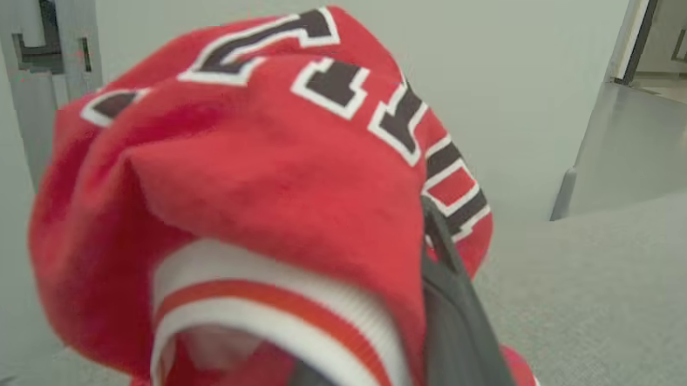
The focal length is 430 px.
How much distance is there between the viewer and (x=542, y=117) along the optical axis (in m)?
0.832

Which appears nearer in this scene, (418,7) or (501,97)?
(418,7)

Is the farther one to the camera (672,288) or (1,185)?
(1,185)

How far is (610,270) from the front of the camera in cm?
38.3

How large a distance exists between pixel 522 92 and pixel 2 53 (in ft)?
2.483

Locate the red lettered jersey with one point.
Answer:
(282, 147)

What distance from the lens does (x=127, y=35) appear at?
46.9cm

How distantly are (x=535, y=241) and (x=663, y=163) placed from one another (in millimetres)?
1966

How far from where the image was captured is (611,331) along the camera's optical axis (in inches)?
12.26

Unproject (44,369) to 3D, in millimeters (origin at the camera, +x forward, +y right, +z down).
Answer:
(301, -197, 117)

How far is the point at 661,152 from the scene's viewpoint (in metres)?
2.016

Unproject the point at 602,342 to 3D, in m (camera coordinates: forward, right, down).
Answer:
(0.300, 0.190, 0.111)

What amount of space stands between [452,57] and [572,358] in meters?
0.505

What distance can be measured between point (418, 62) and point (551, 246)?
0.354 meters

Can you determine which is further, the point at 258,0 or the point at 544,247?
the point at 258,0

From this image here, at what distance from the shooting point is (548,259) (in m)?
0.395

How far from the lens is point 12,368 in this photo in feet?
1.908

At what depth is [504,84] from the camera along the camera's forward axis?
2.445 ft
